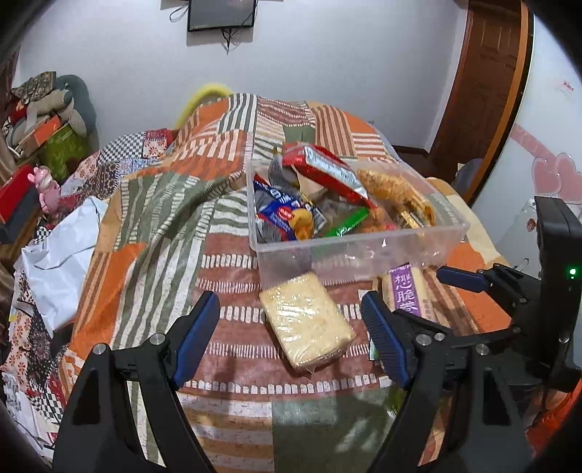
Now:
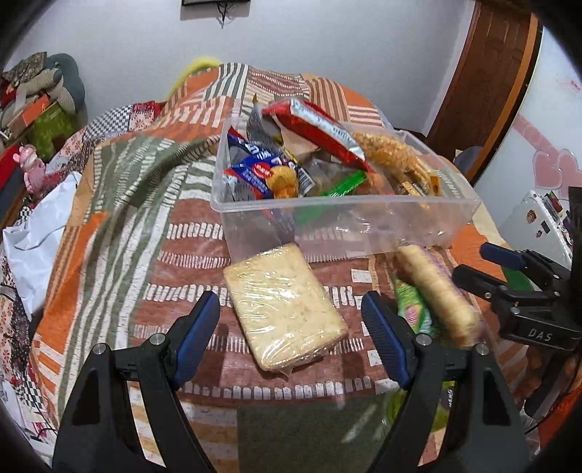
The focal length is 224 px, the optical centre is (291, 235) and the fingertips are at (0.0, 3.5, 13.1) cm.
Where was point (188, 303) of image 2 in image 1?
[226, 321]
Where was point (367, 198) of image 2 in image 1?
[370, 235]
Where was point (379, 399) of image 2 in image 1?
[383, 391]
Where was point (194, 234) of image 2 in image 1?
[226, 264]
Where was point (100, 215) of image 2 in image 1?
[135, 245]
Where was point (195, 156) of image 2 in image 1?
[218, 192]
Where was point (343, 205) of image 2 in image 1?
[350, 241]
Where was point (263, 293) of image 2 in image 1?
[292, 311]
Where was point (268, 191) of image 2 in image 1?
[291, 230]
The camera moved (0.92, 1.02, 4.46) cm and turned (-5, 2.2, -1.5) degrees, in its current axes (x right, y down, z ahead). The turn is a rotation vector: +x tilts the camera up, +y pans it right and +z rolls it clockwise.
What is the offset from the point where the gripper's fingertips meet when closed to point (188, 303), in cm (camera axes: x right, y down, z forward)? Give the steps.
Match in image 1: (226, 321)
Lens distortion: too large to triangulate
Depth ≈ 15.4 cm
Right of the camera ≈ -8.0 cm
Down from the camera ≈ 5.3 cm
From the fingertips = (right, down, depth) − fingertips = (-8.0, 5.3, 15.4) − (0.0, 3.5, 13.1) = (-8.0, 1.8, 2.3) cm
Between the fingers? no
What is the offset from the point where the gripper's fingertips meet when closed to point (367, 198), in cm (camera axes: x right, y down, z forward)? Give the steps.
Match in image 1: (370, 235)
Lens distortion: too large to triangulate
Depth ≈ 14.2 cm
Right of the camera ≈ 5.0 cm
Down from the camera ≈ -2.5 cm
From the fingertips = (right, down, depth) − fingertips = (5.0, -2.5, 14.2) − (0.0, 3.5, 13.1) = (5.0, -6.0, 1.1) cm
Between the fingers? no
